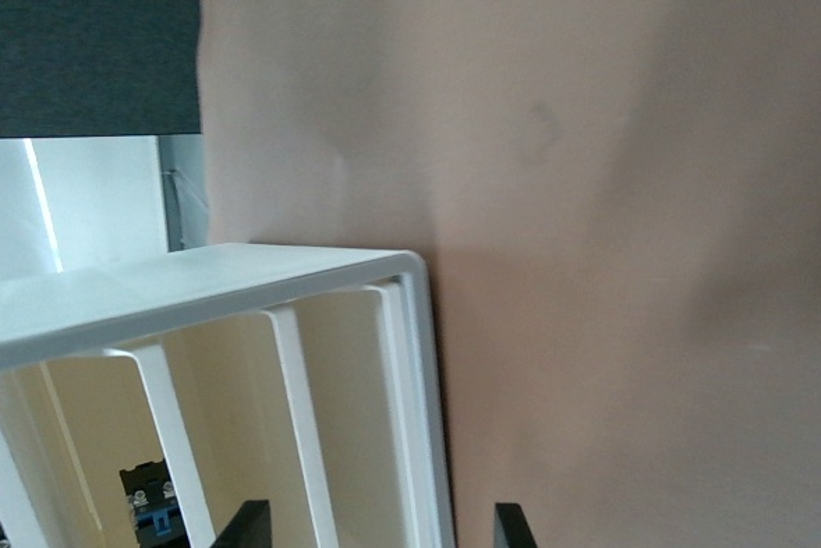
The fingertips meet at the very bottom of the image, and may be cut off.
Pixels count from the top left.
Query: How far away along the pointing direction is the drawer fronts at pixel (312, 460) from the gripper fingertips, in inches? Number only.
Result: 5.6
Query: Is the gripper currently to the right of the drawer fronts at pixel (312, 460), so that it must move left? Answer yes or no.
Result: yes
